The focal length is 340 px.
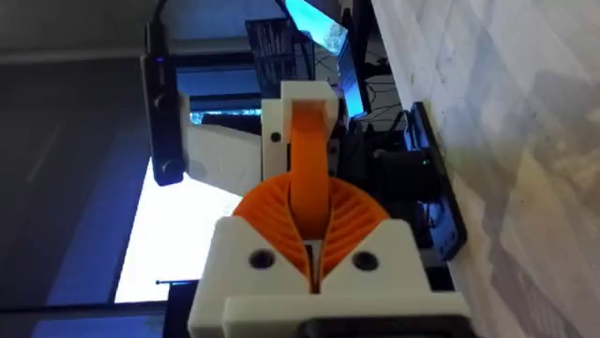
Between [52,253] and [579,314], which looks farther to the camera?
[52,253]

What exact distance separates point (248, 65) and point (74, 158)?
1.925 meters

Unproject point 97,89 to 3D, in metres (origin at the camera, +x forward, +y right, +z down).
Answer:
(3.383, -2.036, -0.736)

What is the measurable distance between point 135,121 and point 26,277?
1470 millimetres

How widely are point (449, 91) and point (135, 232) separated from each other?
2687 mm

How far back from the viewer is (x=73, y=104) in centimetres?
327.2

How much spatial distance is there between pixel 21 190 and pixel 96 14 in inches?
68.97

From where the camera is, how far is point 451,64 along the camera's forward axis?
14.25 inches

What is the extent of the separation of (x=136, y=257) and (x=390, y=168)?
8.292 feet

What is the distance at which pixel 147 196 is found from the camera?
8.985ft

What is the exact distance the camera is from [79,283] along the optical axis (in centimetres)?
234.1

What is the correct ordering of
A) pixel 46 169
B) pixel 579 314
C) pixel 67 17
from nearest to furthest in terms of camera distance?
pixel 579 314 < pixel 46 169 < pixel 67 17

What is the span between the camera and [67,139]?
3.045 m

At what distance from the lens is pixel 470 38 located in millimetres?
317

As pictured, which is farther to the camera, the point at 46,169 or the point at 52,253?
the point at 46,169

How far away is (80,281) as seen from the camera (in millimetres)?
2346

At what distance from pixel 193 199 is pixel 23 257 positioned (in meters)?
1.226

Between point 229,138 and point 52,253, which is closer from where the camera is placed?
point 229,138

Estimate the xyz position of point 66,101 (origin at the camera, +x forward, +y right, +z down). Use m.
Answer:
(3.294, -2.290, -0.600)

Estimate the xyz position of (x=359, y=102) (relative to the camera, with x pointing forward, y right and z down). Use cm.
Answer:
(101.4, 16.4, -18.1)

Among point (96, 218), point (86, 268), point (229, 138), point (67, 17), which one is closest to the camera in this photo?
point (229, 138)

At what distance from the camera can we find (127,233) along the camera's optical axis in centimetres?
255.1

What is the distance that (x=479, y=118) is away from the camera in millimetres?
310
